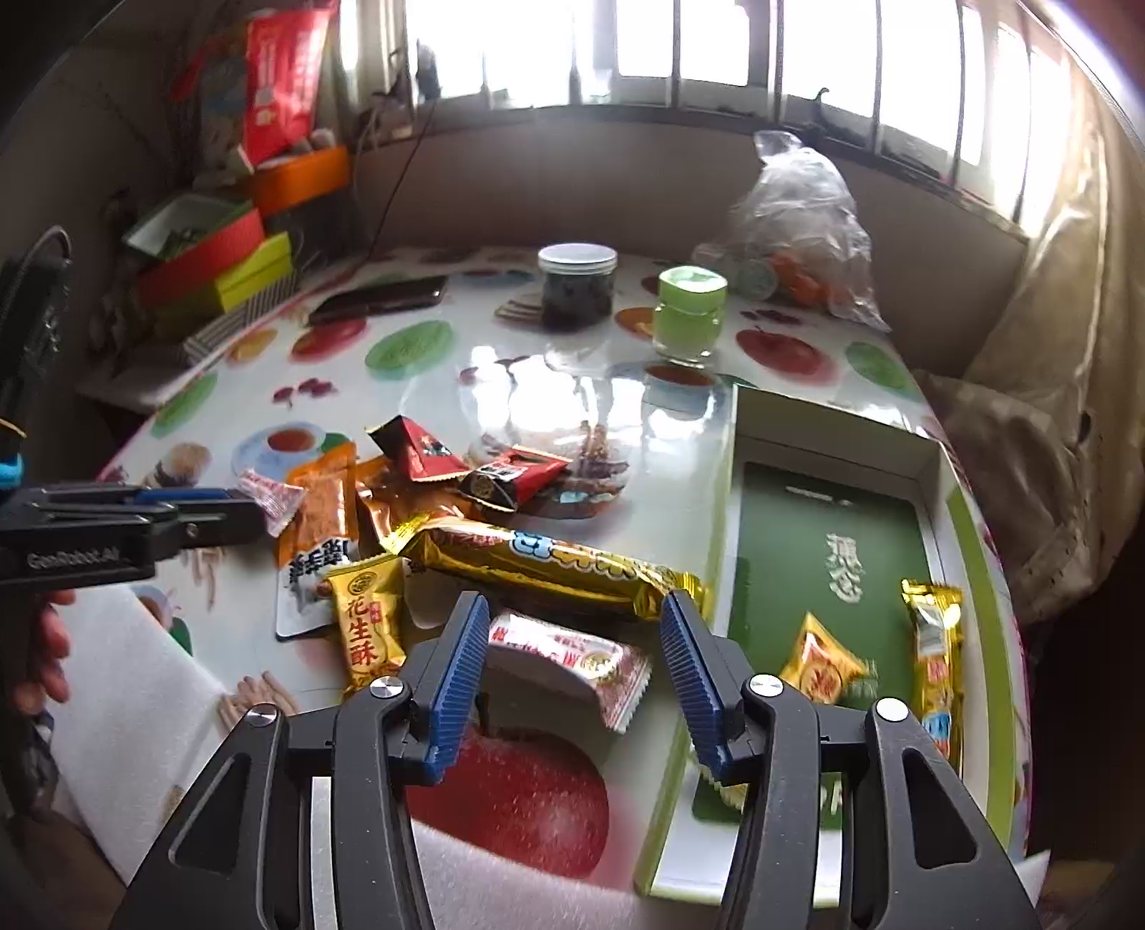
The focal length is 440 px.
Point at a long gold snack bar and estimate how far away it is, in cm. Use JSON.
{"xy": [474, 550], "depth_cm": 17.3}
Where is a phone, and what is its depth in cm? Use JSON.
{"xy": [423, 292], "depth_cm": 42.4}
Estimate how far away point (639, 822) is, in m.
0.120
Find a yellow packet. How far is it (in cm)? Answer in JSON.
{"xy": [367, 589], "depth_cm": 16.9}
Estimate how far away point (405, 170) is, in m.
0.541
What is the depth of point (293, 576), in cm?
19.0
